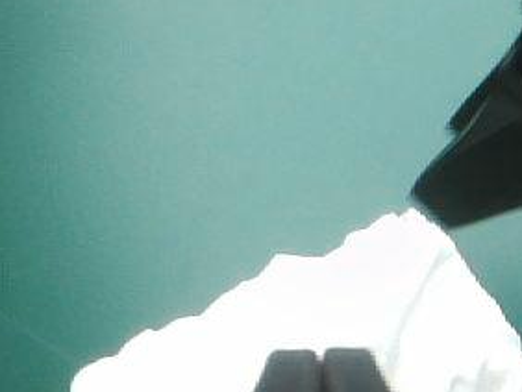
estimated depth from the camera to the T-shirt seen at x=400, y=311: 46 centimetres
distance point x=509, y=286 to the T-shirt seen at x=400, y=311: 7 centimetres
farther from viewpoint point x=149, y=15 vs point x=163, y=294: Point x=149, y=15
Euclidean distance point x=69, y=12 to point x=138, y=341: 24 centimetres
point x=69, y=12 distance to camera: 59 centimetres
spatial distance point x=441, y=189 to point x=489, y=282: 14 centimetres
